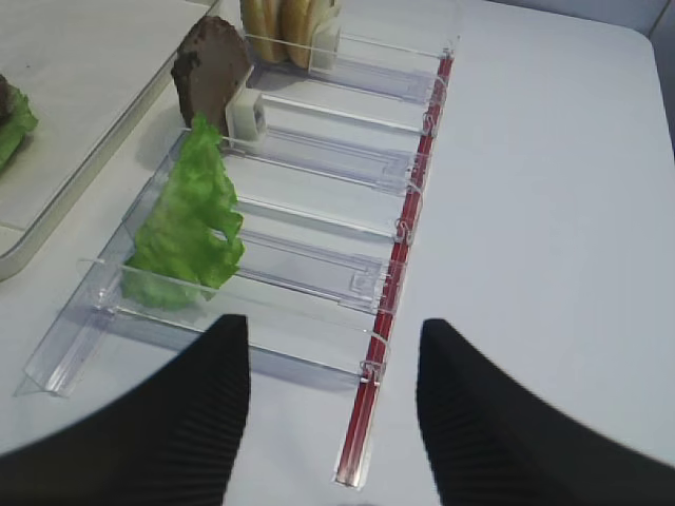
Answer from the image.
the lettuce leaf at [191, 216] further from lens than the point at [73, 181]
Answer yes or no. no
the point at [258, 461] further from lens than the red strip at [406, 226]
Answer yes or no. no
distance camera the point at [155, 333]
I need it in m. about 0.310 m
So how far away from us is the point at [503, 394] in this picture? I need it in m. about 0.083 m
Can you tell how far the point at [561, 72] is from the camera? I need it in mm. about 496 mm
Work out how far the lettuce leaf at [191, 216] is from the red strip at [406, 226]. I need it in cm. about 15.7 cm
